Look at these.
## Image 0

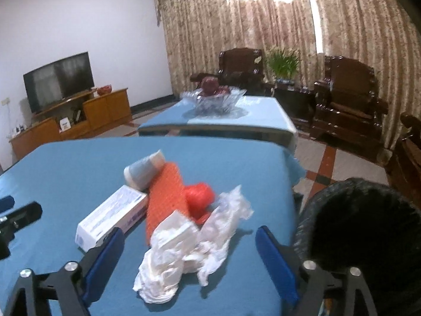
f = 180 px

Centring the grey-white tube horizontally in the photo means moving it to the right.
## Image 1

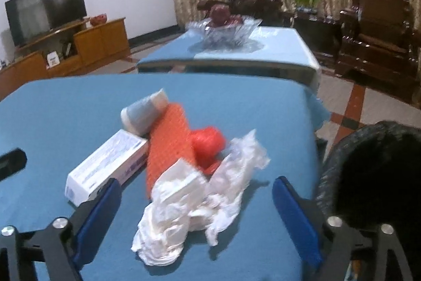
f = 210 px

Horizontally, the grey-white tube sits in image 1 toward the left.
